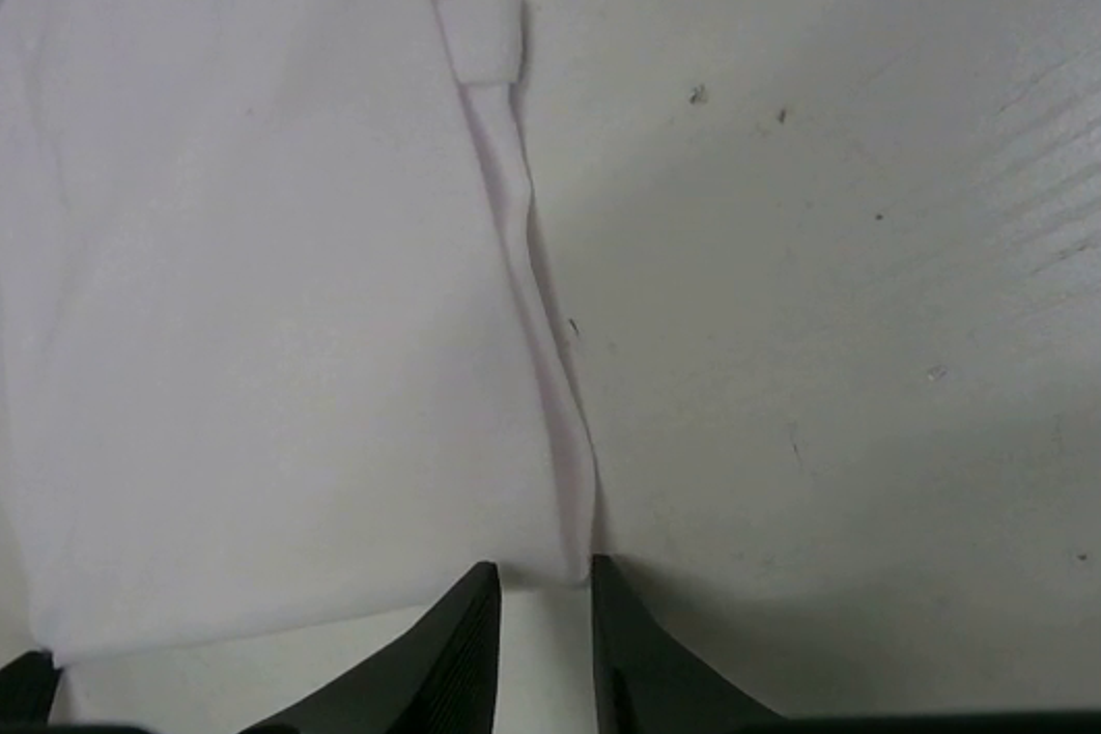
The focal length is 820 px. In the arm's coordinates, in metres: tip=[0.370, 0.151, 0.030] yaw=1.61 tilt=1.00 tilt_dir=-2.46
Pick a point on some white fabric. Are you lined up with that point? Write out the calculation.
White fabric: pixel (285, 401)
Where the gripper would land if it went straight down: (577, 566)
Gap right in the picture ≈ -0.100 m
Gap up in the picture ≈ 0.030 m
Picture right, in the arm's axes = (cos(yaw), sin(yaw)) = (cos(1.61), sin(1.61)) = (-0.039, 0.999)
Picture up, in the arm's axes = (-sin(yaw), cos(yaw)) = (-0.999, -0.039)
Move = gap right * picture right + gap up * picture up = -0.100 * (-0.039, 0.999) + 0.030 * (-0.999, -0.039) = (-0.026, -0.101) m
New position = tip + move = (0.370, 0.151) + (-0.026, -0.101) = (0.344, 0.050) m
Distance to move = sqrt((-0.026)^2 + (-0.101)^2) = 0.104 m
Lined up (within 0.02 m)? 0.104 >= 0.02, so no
